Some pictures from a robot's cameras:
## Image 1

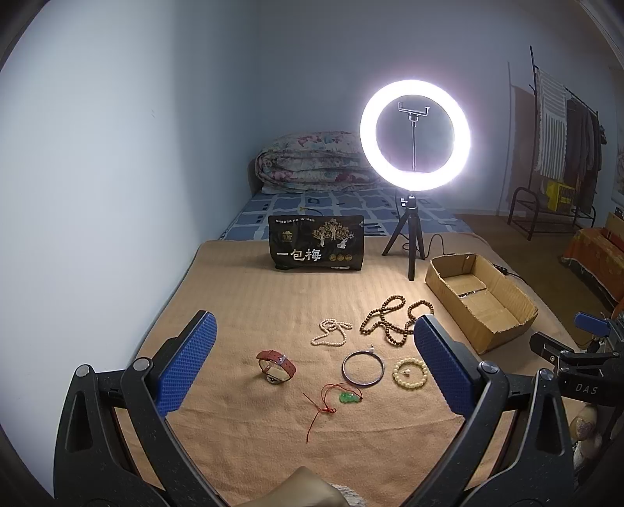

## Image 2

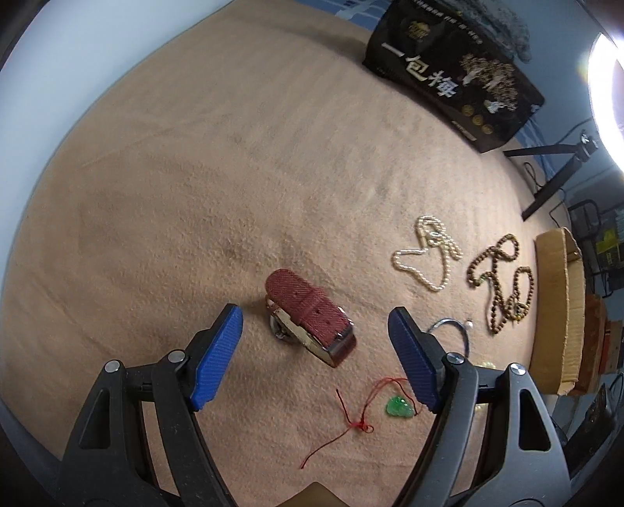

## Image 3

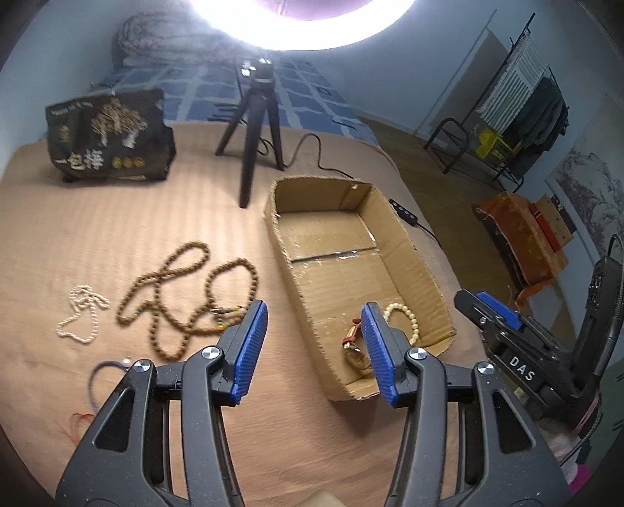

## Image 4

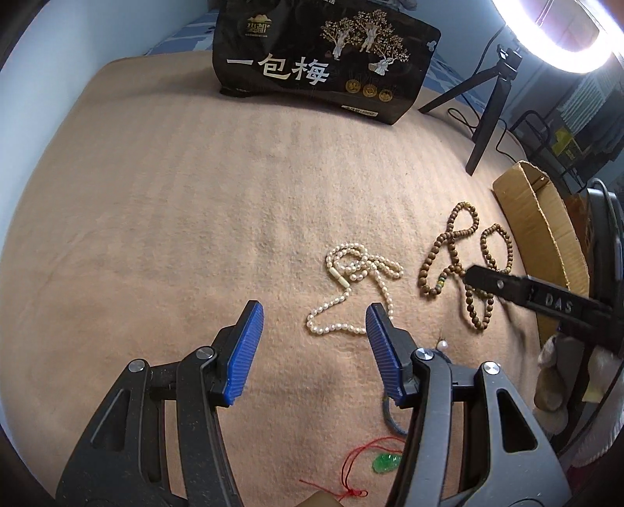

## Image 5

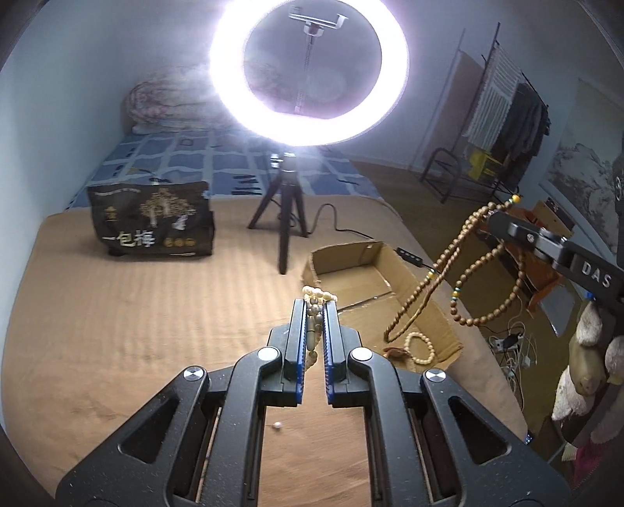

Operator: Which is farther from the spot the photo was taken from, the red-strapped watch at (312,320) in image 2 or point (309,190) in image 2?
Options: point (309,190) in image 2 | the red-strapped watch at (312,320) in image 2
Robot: point (309,190) in image 2
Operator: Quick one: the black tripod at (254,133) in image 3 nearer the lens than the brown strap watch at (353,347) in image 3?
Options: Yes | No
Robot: No
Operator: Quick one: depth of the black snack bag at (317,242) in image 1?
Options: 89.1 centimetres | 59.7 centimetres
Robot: 59.7 centimetres
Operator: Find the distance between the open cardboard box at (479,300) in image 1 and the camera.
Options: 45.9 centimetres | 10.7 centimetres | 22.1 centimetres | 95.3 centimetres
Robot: 45.9 centimetres
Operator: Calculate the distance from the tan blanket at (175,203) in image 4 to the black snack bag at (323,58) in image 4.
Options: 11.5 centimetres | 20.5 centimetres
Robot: 20.5 centimetres
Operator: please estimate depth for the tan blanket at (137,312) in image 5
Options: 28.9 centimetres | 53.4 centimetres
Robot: 28.9 centimetres
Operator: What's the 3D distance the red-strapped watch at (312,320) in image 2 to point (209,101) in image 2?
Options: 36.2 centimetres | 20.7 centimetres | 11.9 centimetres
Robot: 20.7 centimetres
